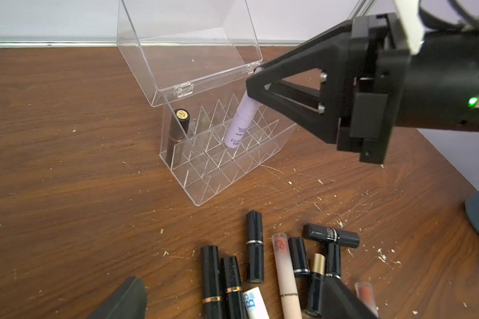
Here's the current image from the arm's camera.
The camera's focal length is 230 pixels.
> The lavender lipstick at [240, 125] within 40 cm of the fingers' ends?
yes
